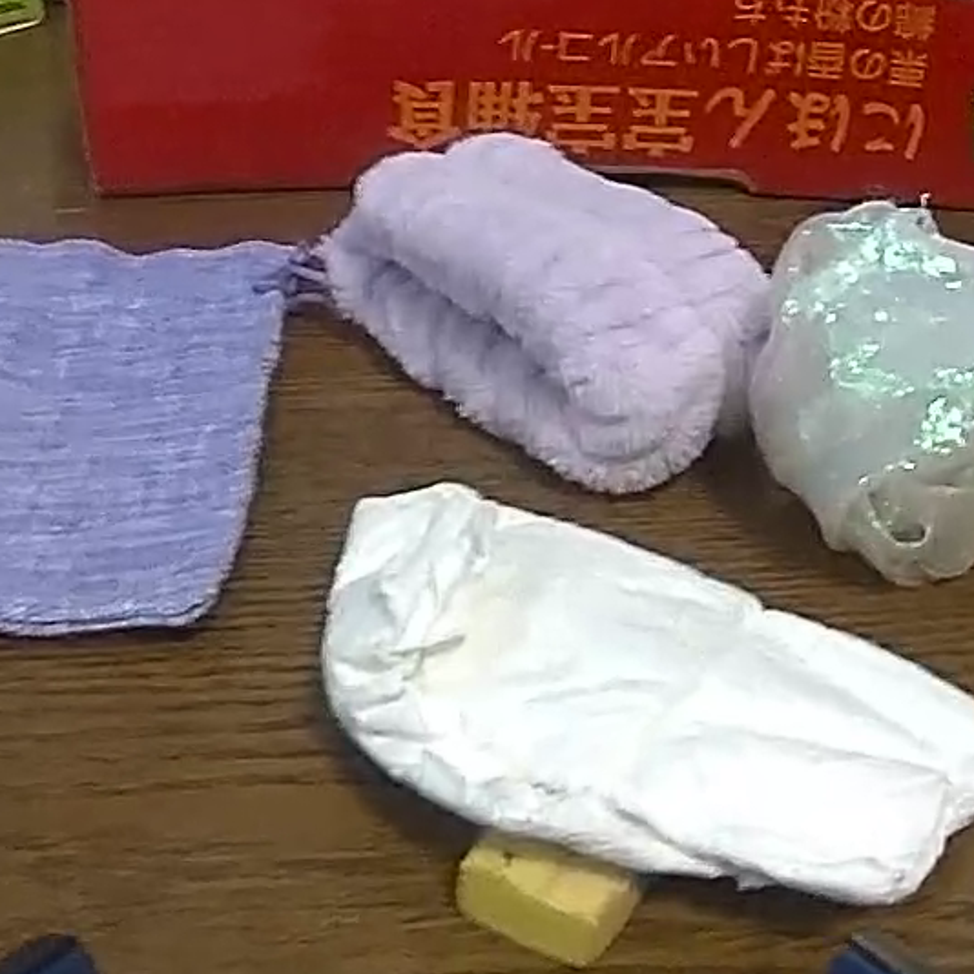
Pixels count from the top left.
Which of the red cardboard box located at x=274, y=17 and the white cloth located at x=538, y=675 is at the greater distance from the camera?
the red cardboard box
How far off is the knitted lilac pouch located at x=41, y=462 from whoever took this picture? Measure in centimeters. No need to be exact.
roughly 26 centimeters
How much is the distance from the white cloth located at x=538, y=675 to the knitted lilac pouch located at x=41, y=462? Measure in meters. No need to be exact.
roughly 0.13 meters
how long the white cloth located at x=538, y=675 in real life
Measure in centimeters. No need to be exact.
roughly 10 centimeters
